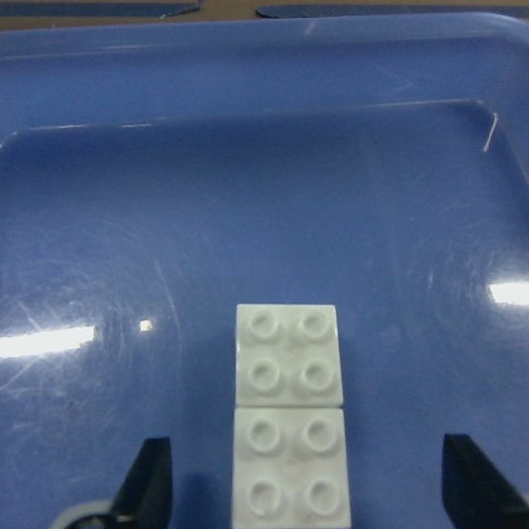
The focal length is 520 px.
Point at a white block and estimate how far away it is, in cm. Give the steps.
Pixel: (290, 480)
Edge pixels: (233, 469), (346, 469)
Apparent size = 346 − 233 = 113 px
Actual size ≈ 3.2 cm
Distance = focal length × actual size ÷ apparent size = 520 × 3.2 ÷ 113 = 14.7 cm
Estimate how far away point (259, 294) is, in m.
0.190
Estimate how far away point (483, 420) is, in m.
0.175
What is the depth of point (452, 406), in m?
0.177
